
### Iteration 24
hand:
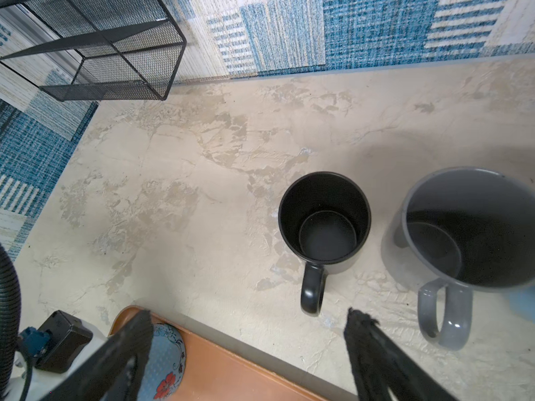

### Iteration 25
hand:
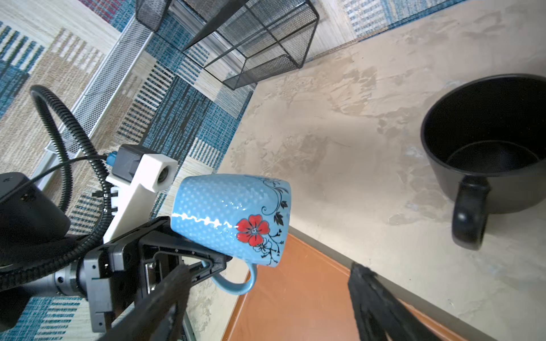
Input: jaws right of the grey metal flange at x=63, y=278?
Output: yes
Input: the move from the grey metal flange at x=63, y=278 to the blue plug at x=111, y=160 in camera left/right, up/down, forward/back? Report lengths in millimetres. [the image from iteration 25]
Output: right: 38 millimetres, up: 104 millimetres and forward: 9 millimetres
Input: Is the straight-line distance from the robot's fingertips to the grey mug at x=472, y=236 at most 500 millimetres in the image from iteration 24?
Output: yes
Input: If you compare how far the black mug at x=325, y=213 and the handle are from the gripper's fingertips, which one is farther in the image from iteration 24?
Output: the black mug
